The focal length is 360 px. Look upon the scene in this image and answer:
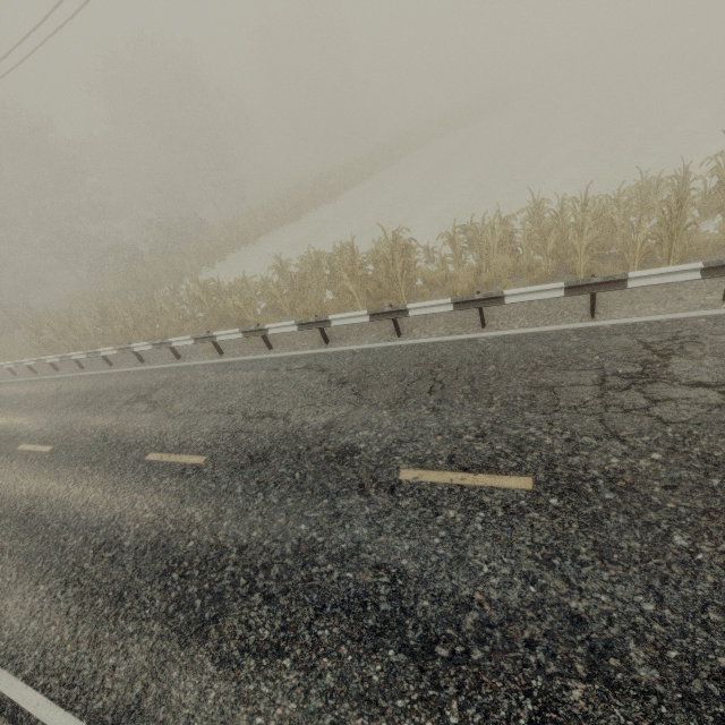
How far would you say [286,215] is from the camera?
27438 millimetres

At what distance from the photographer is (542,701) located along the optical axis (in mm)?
3062

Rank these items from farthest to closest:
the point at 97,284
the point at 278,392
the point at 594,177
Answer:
1. the point at 97,284
2. the point at 594,177
3. the point at 278,392

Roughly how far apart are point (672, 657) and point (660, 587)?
0.55 metres

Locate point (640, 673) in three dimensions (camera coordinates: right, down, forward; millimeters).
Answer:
(2297, 2568, 2994)

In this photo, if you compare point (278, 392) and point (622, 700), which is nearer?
point (622, 700)

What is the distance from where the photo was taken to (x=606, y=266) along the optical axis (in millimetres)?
8391

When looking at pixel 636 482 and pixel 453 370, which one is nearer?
pixel 636 482

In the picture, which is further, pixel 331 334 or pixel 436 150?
pixel 436 150

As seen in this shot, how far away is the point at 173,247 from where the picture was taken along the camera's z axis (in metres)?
31.9

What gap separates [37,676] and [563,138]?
96.9ft

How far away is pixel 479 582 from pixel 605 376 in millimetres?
3673

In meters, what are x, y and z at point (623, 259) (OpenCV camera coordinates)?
(5.95, -2.34, 8.27)

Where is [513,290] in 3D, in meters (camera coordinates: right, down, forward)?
(2.94, -1.40, 7.04)

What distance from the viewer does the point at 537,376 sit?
19.8 feet

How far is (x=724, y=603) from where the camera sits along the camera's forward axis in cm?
314

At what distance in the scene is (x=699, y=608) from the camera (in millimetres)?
3168

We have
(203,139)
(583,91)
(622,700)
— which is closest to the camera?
(622,700)

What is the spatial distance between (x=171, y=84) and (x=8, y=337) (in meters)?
28.3

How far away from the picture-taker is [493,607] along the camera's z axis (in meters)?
3.68

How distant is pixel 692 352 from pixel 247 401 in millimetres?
8205
